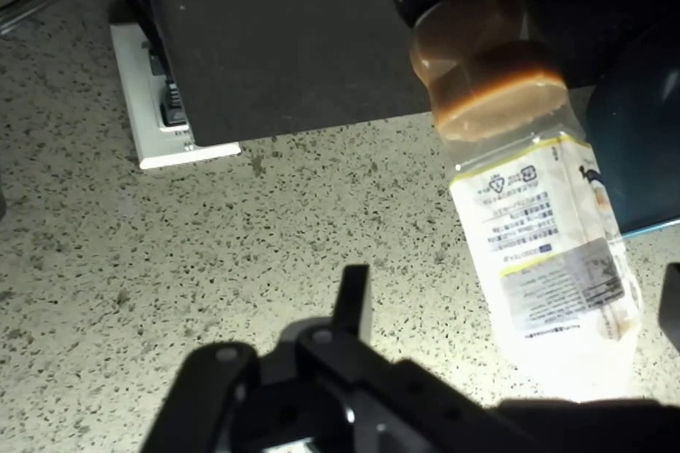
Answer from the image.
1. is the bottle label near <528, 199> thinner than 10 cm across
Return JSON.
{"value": true}
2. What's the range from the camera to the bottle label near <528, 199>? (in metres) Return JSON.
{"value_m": 0.221}
